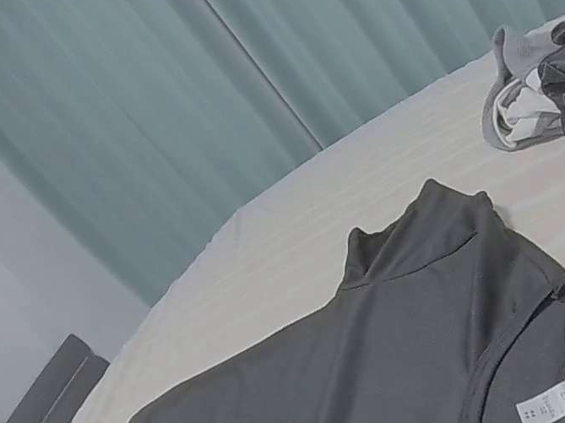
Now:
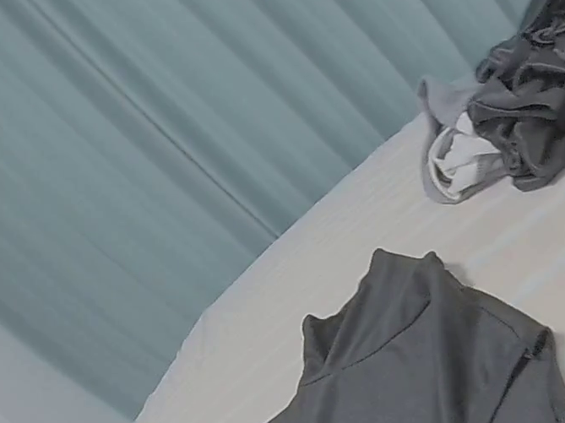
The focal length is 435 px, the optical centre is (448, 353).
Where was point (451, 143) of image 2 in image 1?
[517, 95]
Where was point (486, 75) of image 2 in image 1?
[562, 39]
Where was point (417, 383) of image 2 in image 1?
[451, 303]
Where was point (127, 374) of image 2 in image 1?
[149, 258]
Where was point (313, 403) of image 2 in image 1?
[351, 306]
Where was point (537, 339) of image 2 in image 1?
[563, 284]
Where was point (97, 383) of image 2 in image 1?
[119, 264]
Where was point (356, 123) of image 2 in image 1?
[420, 50]
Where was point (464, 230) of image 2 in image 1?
[514, 177]
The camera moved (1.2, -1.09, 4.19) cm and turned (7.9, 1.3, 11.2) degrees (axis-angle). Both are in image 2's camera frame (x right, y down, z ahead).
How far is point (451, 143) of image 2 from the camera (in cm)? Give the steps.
Match in image 1: (517, 95)
Lens distortion: too large to triangulate
Depth by eye ≈ 43.8 cm
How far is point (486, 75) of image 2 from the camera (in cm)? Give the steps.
Match in image 1: (562, 39)
Lens distortion: too large to triangulate
Depth by eye ≈ 38.6 cm
